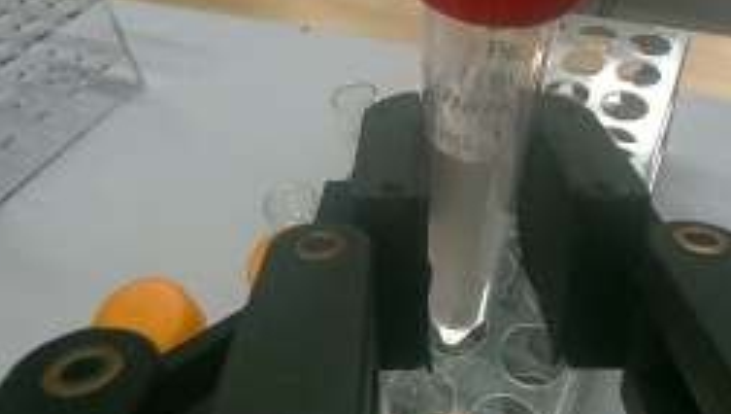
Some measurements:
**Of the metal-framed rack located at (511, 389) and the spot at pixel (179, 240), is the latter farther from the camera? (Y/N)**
Y

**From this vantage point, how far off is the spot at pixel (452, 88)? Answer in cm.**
Estimated at 7.3 centimeters.

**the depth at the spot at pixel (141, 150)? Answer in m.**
I'd say 0.381 meters.

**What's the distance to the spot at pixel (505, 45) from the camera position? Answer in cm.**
The spot at pixel (505, 45) sits about 6.6 centimeters away.

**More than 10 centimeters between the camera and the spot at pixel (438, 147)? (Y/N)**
N

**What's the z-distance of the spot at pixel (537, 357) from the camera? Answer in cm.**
17.5 centimeters from the camera.

